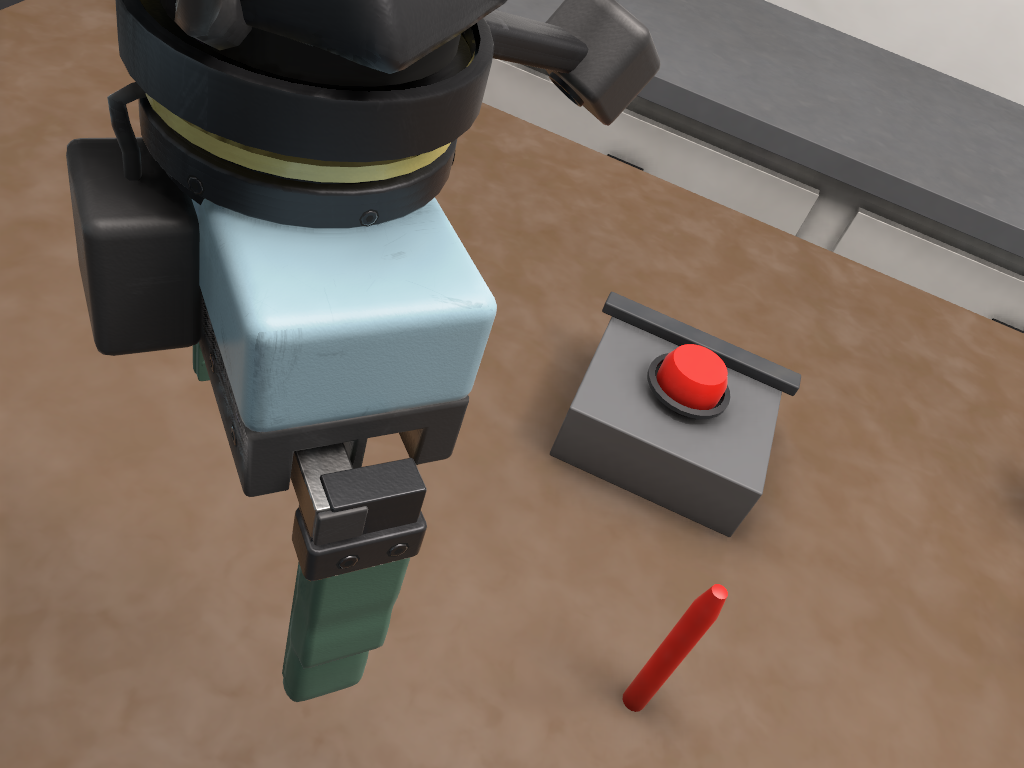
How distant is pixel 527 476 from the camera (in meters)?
0.70

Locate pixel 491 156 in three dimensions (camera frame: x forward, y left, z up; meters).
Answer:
(1.020, 0.024, 0.262)

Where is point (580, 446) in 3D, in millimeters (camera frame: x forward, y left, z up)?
(704, -54, -50)

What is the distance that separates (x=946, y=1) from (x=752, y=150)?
0.90m

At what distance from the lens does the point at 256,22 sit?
14.0 centimetres

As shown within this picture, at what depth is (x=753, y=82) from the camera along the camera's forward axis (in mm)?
1744

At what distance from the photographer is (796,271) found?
1.01 metres

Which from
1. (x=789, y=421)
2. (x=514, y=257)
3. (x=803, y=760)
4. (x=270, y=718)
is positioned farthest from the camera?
(x=514, y=257)

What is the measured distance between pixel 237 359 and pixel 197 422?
53.2cm

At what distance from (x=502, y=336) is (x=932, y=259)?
4.029 ft

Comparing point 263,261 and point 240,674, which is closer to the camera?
point 263,261

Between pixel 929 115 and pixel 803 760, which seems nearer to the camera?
pixel 803 760

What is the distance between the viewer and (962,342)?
3.280ft

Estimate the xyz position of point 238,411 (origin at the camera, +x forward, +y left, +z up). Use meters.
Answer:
(0.171, 0.053, -0.005)

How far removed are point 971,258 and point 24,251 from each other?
62.79 inches

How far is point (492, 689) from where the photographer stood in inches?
22.50

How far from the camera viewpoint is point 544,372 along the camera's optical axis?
2.595 ft

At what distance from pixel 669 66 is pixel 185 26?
5.549 ft

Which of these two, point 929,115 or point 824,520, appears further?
point 929,115

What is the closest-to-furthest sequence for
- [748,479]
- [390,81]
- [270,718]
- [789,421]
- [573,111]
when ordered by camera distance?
[390,81]
[270,718]
[748,479]
[789,421]
[573,111]

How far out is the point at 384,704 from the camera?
547 mm

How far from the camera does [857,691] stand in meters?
0.64

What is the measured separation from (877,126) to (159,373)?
5.056 ft
